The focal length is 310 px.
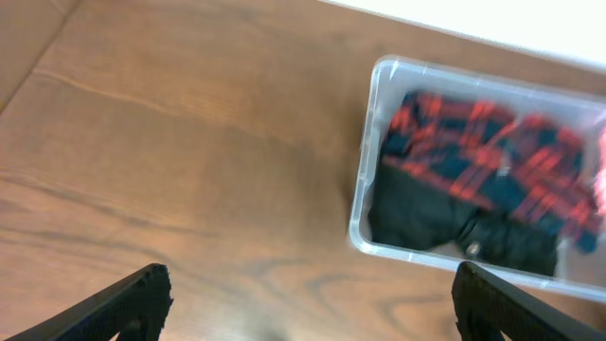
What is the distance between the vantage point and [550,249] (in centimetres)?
43.8

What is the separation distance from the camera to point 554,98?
450 mm

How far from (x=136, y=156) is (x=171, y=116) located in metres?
0.091

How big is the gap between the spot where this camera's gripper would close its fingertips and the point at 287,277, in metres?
0.396

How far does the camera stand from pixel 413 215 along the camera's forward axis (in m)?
0.446

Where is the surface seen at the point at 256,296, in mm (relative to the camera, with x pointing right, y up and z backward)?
(-73, -187, -457)

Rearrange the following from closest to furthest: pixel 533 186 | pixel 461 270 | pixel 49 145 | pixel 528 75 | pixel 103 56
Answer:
pixel 461 270 → pixel 533 186 → pixel 49 145 → pixel 103 56 → pixel 528 75

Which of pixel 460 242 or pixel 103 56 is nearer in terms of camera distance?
pixel 460 242

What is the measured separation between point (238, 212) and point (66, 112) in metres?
0.358

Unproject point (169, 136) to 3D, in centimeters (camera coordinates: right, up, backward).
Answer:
(-23.5, 5.9, -53.3)

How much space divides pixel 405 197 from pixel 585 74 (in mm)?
529

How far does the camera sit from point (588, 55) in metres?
0.627

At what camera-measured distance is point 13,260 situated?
0.453 meters

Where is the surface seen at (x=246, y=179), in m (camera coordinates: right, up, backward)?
(-0.098, -0.014, -0.516)

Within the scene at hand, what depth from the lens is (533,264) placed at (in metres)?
0.440

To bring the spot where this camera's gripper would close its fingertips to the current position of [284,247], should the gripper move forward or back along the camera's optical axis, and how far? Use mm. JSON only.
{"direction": "forward", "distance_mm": 388}

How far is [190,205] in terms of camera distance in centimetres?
49.6

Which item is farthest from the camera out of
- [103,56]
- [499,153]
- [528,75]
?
[528,75]

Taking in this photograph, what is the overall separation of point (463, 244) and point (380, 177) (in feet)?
0.505

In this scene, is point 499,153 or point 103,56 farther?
point 103,56

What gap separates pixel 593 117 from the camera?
463 mm

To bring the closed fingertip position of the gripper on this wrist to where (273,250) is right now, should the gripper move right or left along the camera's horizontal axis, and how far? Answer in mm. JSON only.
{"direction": "left", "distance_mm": 49}

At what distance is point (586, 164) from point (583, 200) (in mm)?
126

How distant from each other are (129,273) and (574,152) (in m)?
0.679

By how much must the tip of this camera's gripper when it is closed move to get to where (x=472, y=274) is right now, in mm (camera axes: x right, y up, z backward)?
(47, 5, 11)

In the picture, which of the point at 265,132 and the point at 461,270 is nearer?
the point at 461,270

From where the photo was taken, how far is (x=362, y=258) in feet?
1.588
